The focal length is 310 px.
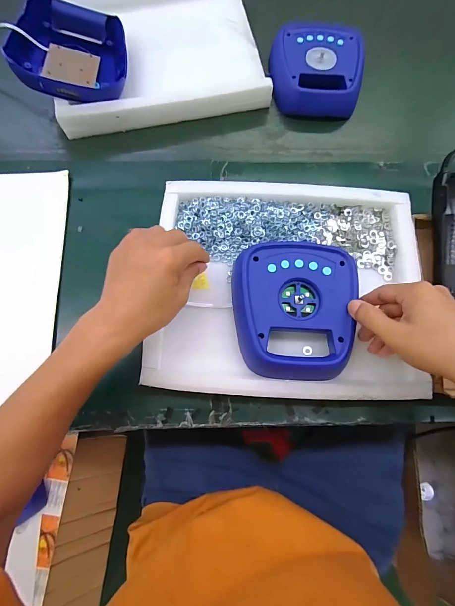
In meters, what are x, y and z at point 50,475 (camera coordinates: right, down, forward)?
(-0.420, 0.411, 0.728)

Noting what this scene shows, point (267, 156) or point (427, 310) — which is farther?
point (267, 156)

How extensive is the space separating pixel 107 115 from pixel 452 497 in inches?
49.37

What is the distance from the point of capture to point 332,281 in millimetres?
392

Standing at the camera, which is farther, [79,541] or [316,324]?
[79,541]

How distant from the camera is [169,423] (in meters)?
0.395

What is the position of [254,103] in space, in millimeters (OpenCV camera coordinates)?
(46, -343, 525)

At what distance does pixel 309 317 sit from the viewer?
0.382 meters

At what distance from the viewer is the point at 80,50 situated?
503mm

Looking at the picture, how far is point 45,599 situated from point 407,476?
814 mm

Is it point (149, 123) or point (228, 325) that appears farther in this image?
point (149, 123)

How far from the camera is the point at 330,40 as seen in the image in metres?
0.534

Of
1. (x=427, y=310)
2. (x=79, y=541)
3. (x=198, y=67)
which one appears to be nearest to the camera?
(x=427, y=310)

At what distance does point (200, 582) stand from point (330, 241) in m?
0.431

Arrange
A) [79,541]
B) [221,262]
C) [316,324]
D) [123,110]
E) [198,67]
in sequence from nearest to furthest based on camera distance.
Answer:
[316,324], [221,262], [123,110], [198,67], [79,541]

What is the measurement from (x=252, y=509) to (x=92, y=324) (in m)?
0.324

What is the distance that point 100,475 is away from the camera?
799mm

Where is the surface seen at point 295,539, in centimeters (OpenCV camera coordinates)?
(8.4, 29.3, 37.9)

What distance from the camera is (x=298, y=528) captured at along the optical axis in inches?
15.75

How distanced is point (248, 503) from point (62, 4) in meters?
0.816

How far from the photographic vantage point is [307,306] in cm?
39.2

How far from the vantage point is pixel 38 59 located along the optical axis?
0.482 meters

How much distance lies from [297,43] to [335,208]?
32.4 cm
